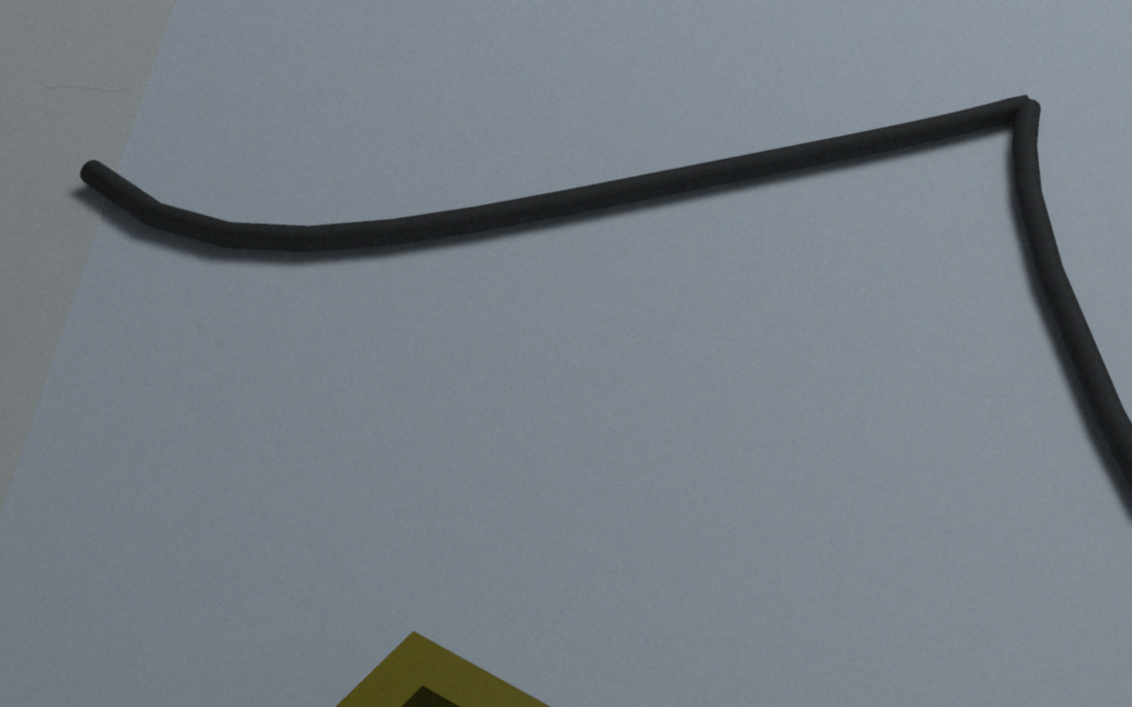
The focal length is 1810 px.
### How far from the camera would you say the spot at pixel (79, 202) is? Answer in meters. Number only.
0.348

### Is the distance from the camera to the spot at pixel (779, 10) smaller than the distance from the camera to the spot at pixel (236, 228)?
no

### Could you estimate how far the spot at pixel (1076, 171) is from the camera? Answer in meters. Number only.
0.368

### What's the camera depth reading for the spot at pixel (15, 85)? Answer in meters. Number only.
0.381

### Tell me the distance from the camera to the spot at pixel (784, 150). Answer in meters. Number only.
0.361

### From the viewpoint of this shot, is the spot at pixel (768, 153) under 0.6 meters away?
yes

